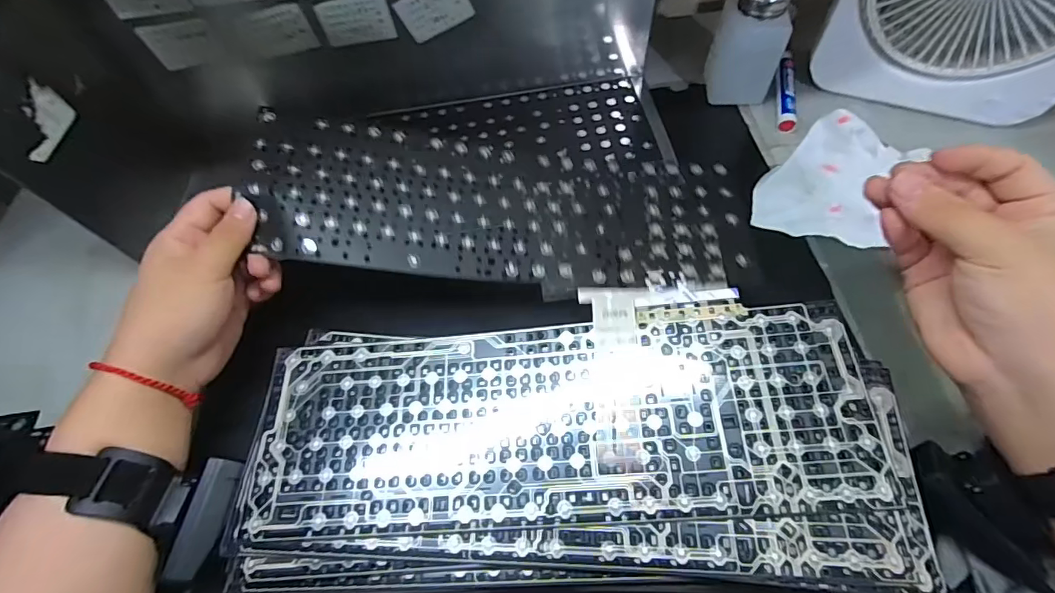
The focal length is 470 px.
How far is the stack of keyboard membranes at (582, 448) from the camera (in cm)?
28.5
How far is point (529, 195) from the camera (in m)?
0.34
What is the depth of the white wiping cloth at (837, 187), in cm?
38.8
